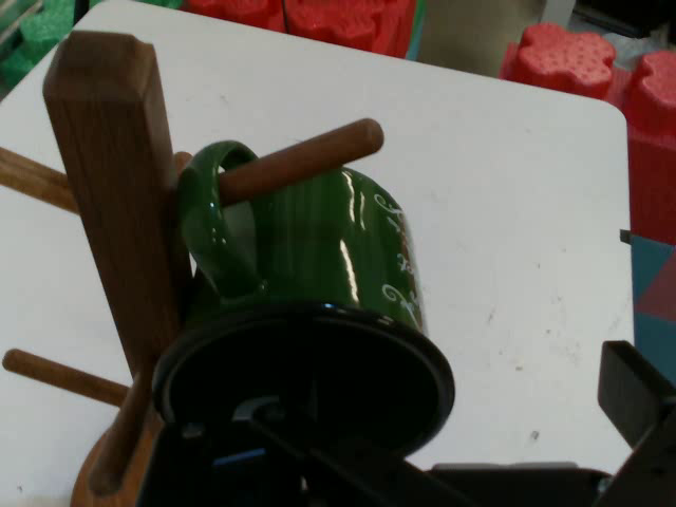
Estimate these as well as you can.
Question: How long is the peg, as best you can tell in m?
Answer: 0.045m.

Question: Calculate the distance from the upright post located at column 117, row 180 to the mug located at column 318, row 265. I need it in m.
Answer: 0.057m.

